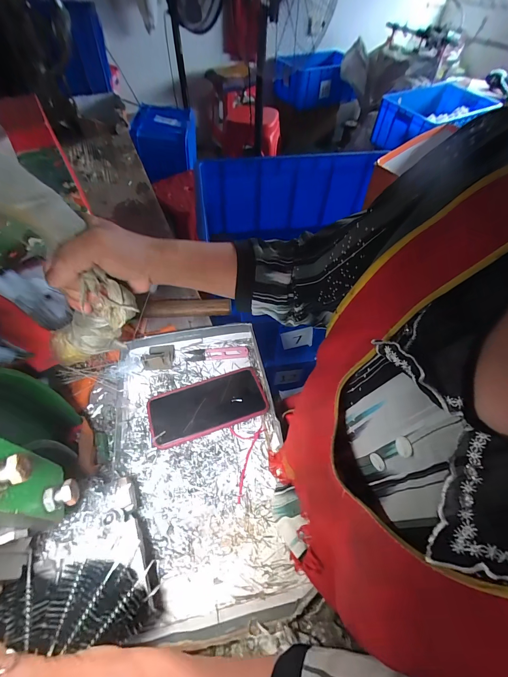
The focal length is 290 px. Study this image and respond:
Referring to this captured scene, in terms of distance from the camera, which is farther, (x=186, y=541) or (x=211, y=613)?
(x=186, y=541)

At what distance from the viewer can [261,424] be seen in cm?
41.8

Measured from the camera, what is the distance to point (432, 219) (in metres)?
0.205

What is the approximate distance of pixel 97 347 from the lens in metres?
0.331

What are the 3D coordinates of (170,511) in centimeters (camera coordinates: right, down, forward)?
(-9.7, 20.1, 34.1)

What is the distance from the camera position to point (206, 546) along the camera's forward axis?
12.92 inches

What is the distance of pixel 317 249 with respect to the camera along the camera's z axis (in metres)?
0.330

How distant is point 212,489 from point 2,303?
29.7cm

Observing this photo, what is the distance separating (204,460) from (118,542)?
0.417ft

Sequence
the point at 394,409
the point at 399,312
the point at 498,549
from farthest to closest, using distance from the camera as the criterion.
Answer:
the point at 399,312
the point at 394,409
the point at 498,549

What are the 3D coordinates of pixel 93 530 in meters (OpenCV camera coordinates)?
(-0.152, 0.181, 0.277)

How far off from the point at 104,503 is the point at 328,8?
175.9 centimetres

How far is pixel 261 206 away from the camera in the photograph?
3.058 feet

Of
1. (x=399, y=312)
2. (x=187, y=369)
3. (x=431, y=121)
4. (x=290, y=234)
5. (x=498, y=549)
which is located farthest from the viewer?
(x=431, y=121)

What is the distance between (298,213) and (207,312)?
635 millimetres

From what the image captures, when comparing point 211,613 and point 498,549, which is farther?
point 211,613

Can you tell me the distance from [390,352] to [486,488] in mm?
81

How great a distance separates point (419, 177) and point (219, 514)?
0.391 m

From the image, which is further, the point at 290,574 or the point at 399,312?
the point at 290,574

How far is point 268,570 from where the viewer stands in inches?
12.49

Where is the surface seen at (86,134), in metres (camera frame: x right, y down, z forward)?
(-0.543, -0.661, 0.951)

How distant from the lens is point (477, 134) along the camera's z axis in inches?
7.76

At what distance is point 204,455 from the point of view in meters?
0.383
